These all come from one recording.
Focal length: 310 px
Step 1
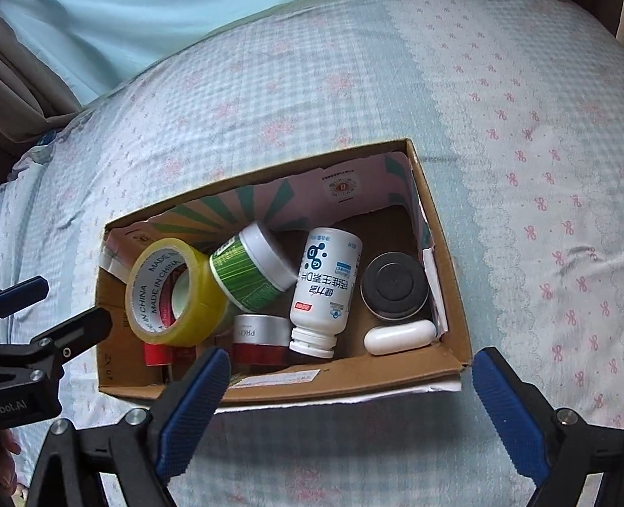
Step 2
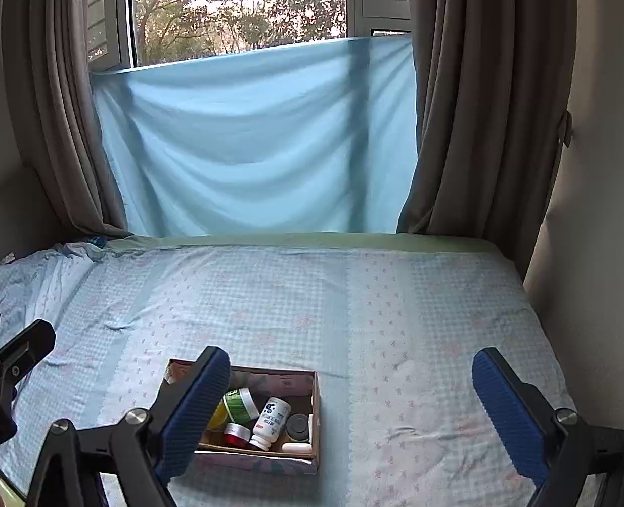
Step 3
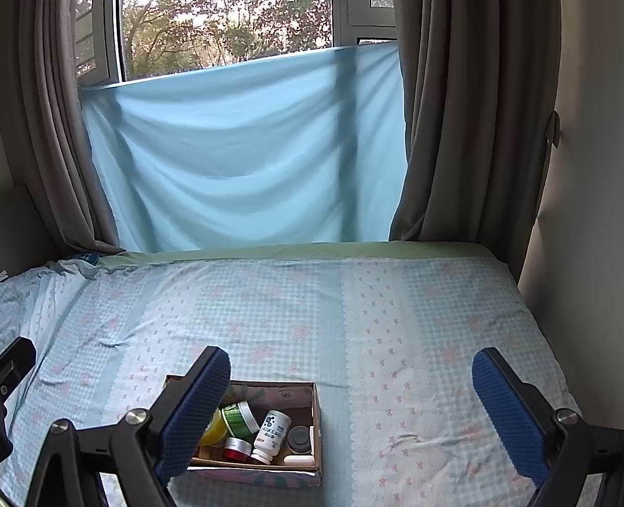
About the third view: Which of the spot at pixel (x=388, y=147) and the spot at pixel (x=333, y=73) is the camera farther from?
spot at pixel (x=388, y=147)

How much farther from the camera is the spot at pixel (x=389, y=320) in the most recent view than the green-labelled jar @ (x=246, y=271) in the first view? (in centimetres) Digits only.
48.6

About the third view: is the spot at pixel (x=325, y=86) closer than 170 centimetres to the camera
yes

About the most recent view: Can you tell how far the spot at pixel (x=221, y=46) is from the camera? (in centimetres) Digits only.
88.7

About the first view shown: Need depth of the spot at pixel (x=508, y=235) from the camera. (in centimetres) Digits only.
25.6

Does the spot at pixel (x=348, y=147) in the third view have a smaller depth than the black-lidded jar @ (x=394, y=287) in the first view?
no

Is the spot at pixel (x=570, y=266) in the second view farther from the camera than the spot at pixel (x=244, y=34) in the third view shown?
no

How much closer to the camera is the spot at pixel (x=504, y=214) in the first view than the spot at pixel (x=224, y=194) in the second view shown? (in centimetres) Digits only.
95.9

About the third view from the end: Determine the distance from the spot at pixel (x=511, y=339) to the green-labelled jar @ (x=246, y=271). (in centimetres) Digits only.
24.1

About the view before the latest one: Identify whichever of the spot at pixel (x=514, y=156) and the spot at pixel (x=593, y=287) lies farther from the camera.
spot at pixel (x=514, y=156)

